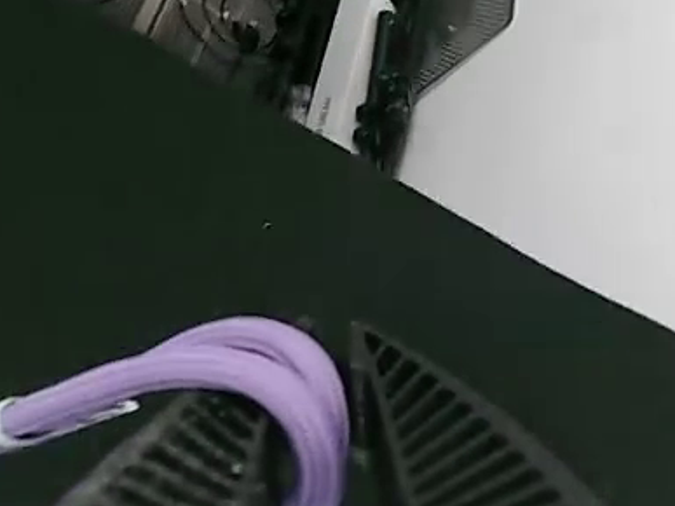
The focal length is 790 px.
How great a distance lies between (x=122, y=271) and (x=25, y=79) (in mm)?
81

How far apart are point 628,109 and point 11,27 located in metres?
0.521

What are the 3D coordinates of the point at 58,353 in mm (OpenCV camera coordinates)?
(-93, 33, 274)

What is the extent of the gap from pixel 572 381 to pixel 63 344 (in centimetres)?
23.2

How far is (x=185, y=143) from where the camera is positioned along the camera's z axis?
1.065ft

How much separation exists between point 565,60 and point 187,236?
0.556 meters

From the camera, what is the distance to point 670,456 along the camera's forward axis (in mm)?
392

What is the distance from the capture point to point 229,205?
32.4cm

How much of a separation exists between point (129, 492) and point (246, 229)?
23.1 centimetres

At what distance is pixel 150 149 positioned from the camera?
1.039ft

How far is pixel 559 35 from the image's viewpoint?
77.7cm

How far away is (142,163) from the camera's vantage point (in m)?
0.313

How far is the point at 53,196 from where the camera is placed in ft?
0.958

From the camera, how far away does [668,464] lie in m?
0.389

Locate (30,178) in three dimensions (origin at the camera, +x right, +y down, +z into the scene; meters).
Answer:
(-0.109, -0.027, 0.291)

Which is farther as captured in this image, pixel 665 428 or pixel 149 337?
pixel 665 428

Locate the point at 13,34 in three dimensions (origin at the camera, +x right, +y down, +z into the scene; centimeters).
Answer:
(-12.2, -8.3, 30.7)

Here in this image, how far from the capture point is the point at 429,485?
0.097 meters
